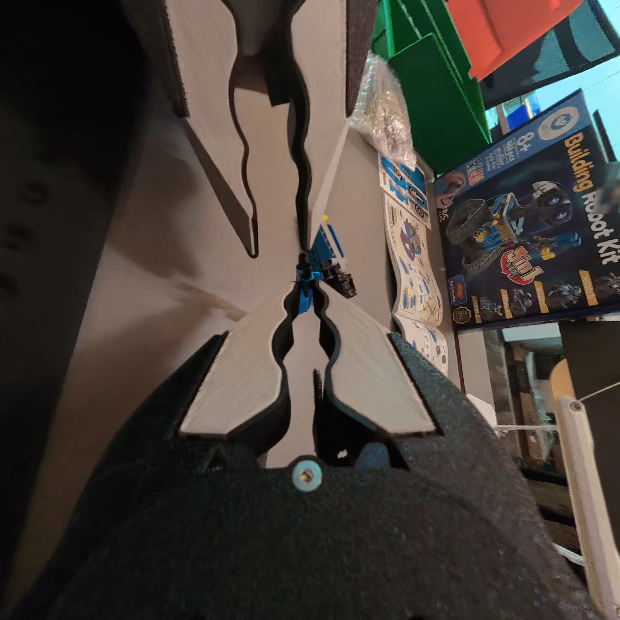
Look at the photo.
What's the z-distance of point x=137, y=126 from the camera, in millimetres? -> 162
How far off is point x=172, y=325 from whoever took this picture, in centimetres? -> 15.5
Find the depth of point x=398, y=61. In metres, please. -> 0.369
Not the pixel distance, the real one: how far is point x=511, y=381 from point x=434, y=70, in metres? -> 3.939
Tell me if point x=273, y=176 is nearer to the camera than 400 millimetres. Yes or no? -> yes
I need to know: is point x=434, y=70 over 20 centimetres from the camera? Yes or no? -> yes
